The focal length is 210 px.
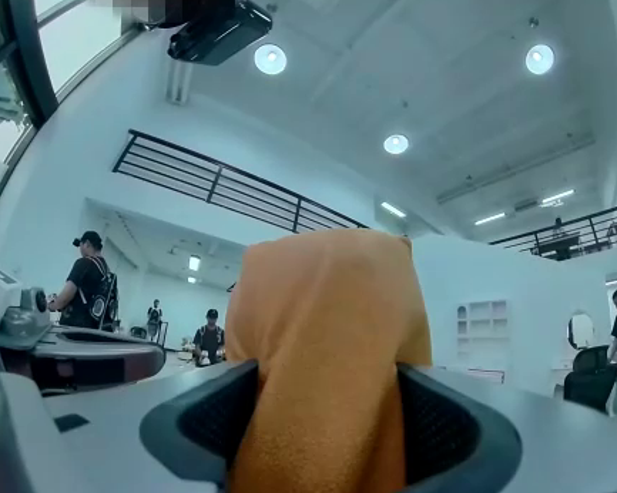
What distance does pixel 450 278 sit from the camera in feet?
12.360

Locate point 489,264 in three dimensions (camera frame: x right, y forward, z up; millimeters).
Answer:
(3339, 3186, -298)

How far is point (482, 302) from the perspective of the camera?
3.065 m

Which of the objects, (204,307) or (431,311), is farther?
(204,307)

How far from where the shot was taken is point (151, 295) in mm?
6211

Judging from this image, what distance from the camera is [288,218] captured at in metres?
3.878

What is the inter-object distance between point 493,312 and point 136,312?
9311mm

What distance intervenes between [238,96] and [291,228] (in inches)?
116.42

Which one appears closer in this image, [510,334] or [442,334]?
[510,334]

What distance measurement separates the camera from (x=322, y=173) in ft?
15.527

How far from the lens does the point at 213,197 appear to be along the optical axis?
3296mm

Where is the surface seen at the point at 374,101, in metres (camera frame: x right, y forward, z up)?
(1.425, 4.272, 3.324)

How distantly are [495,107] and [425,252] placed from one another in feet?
12.695

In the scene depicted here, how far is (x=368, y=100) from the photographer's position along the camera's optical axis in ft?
13.995

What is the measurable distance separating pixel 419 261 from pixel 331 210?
2397 millimetres

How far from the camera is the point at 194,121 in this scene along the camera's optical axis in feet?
11.317
